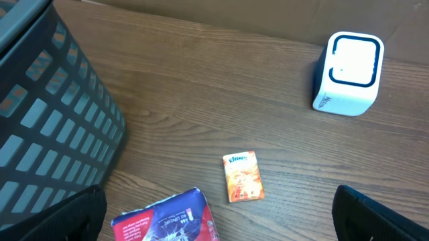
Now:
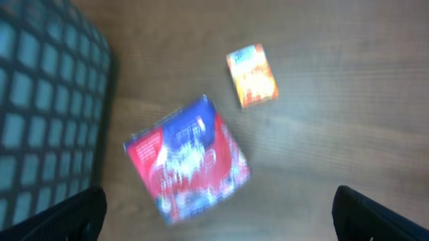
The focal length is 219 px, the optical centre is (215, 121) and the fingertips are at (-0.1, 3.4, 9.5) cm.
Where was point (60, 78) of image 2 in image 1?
[67, 146]
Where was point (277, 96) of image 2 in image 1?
[263, 197]
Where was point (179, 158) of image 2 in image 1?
out of view
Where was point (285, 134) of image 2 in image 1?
[266, 236]
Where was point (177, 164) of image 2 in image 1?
out of view
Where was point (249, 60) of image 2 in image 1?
[241, 164]
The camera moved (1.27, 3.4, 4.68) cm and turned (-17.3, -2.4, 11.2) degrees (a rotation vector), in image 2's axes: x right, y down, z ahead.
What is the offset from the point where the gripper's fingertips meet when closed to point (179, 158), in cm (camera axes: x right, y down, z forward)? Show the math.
In image 1: out of view, so can't triangulate
Depth by eye ≈ 27.1 cm
Right of the camera = (x - centre x) × depth / focal length = (179 - 215) × 27.1 / 219 = -4.5 cm
Down from the camera = (y - centre y) × depth / focal length = (158 - 121) × 27.1 / 219 = 4.6 cm
From the fingertips = (right, down, depth) - fingertips = (-4.5, 4.6, 27.1) - (-0.1, 3.4, 9.5) = (-4.4, 1.2, 17.6) cm
Between the fingers? no
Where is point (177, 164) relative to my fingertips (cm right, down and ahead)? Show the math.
In image 1: out of view, so can't triangulate
Depth by eye ≈ 27.0 cm
Right of the camera = (x - centre x) × depth / focal length = (177 - 215) × 27.0 / 219 = -4.7 cm
Down from the camera = (y - centre y) × depth / focal length = (164 - 121) × 27.0 / 219 = 5.3 cm
From the fingertips = (right, down, depth) - fingertips = (-4.7, 5.3, 27.0) - (-0.1, 3.4, 9.5) = (-4.6, 1.9, 17.5) cm
Between the fingers? no
